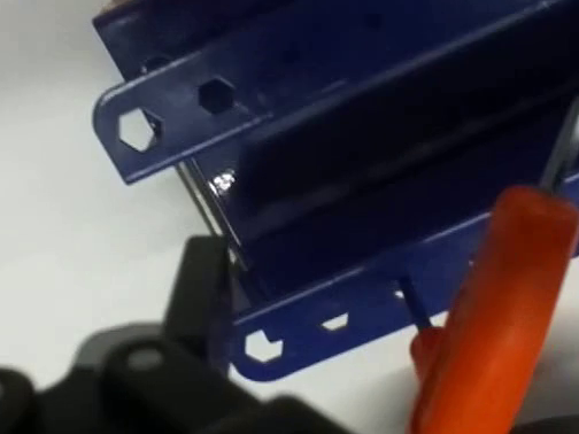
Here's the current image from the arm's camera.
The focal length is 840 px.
the surface at <37, 264> z-depth (cm): 33
deeper of the surface at <265, 176> and the surface at <193, 98>: surface at <265, 176>
3D distance between the surface at <64, 336> and the surface at <488, 156> (cm): 18
the surface at <195, 84> depth (from camera) (cm): 26
depth of the surface at <453, 185> (cm): 28
the surface at <195, 84> to the surface at <37, 264> straight line (cm): 12
the surface at <64, 336> camera distance (cm): 34
measured distance the surface at <453, 185> to the surface at <265, 176> (cm): 7
